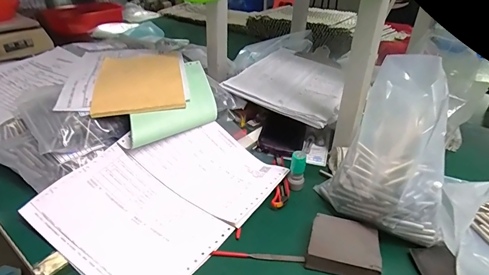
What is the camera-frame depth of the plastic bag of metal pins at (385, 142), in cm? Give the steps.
Opposite edges: (410, 54), (410, 241)
Physical size across the line of sight ≈ 22.1 cm
Size in pixels = 241 − 54 = 187 px
Focal length ≈ 330 px
Depth = focal length × physical size / size in pixels = 330 × 22.1 / 187 = 39.0 cm
